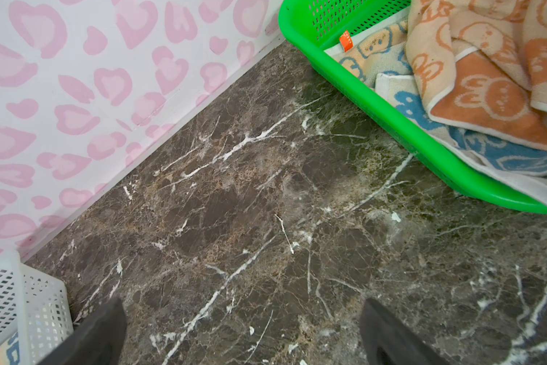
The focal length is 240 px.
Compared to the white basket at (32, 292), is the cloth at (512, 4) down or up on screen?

up

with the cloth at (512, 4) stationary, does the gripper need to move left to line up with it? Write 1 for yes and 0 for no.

0

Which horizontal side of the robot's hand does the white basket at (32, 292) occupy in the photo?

left

